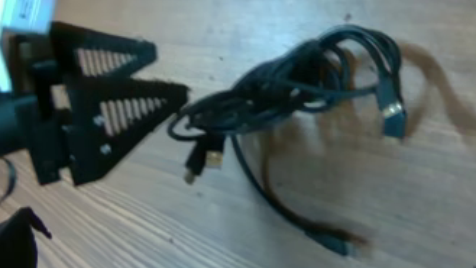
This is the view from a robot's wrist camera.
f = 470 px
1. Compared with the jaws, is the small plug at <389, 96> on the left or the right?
Confirmed: right.
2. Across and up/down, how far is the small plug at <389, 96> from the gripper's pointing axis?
Move 0.083 m to the right and 0.076 m down.
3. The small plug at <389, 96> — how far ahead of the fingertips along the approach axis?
0.211 m.
